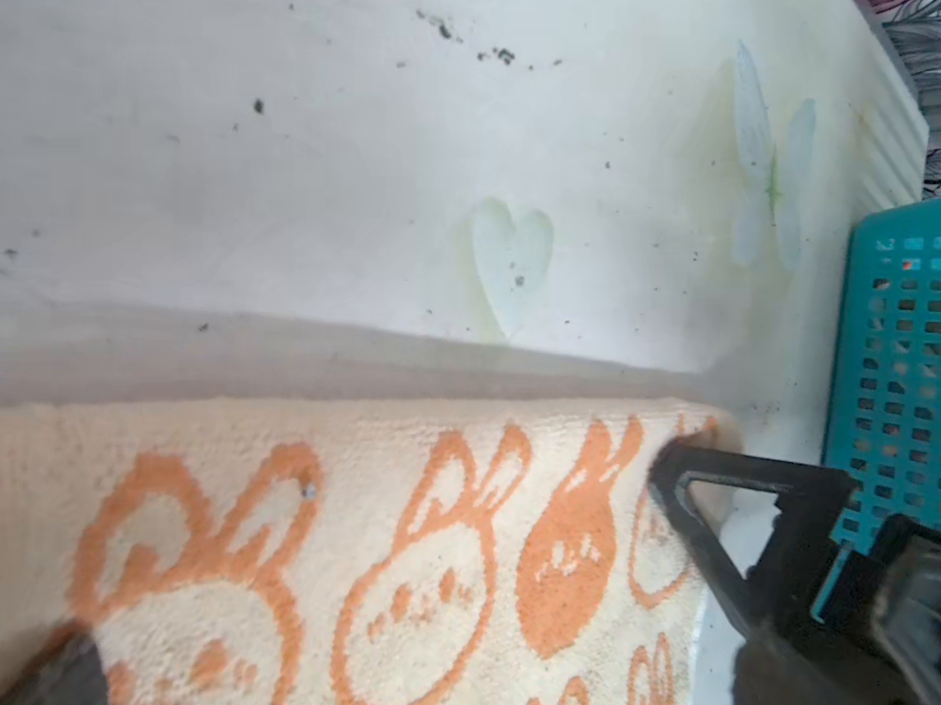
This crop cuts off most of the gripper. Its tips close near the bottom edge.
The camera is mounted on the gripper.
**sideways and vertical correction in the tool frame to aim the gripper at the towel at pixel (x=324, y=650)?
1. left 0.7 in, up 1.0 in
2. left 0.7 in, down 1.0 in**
2

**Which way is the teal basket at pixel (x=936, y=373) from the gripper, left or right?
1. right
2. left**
1

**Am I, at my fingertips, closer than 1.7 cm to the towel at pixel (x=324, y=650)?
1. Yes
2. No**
2

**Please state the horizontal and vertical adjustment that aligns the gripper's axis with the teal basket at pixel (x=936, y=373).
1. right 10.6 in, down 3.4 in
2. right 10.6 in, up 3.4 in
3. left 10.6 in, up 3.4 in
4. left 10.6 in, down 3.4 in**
1

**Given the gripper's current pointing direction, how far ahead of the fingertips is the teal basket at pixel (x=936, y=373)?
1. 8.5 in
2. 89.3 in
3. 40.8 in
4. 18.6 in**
1

